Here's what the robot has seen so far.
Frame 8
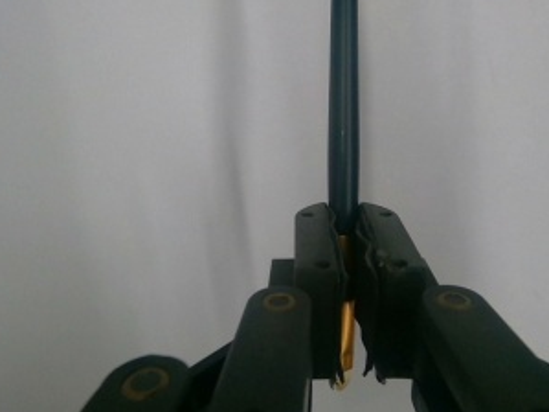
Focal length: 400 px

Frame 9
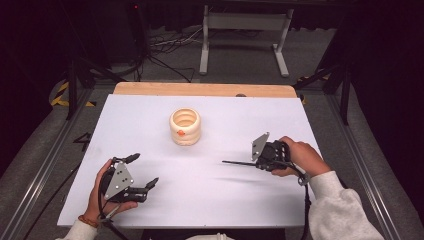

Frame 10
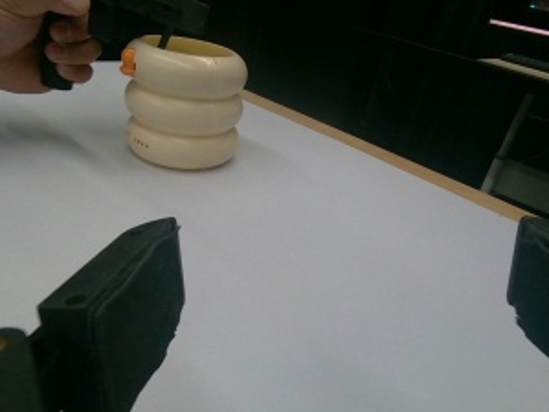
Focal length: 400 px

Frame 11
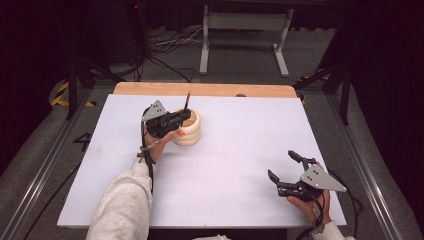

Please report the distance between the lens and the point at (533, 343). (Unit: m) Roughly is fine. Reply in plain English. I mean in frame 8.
0.18 m or so.
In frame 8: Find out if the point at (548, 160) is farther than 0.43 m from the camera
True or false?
false
